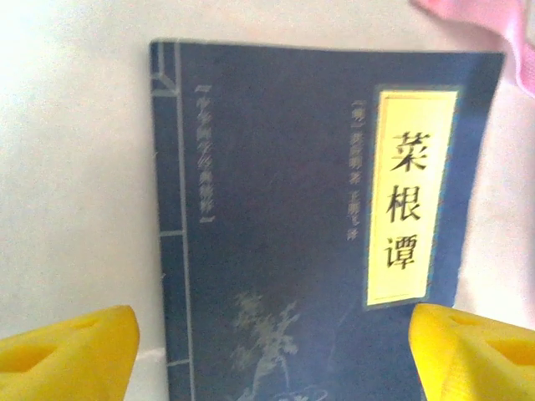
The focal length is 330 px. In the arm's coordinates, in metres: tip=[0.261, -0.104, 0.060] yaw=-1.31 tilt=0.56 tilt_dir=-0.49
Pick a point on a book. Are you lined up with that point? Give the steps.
Book: at (316, 167)
Where the gripper would land: (236, 286)
Offset right in the image: about 0.033 m
Offset up in the image: about 0.045 m
Image right, in the arm's axes = (cos(yaw), sin(yaw)) = (cos(-1.31), sin(-1.31)) = (0.258, -0.966)
Image up, in the arm's axes = (-sin(yaw), cos(yaw)) = (0.966, 0.258)
Move = offset right * image right + offset up * image up = 0.033 * (0.258, -0.966) + 0.045 * (0.966, 0.258) = (0.052, -0.020) m
Target = tip + move = (0.261, -0.104) + (0.052, -0.020) = (0.313, -0.124) m
Length of the move = sqrt(0.052^2 + (-0.020)^2) = 0.056 m
Lined up (within 0.02 m)? 0.056 >= 0.02, so no
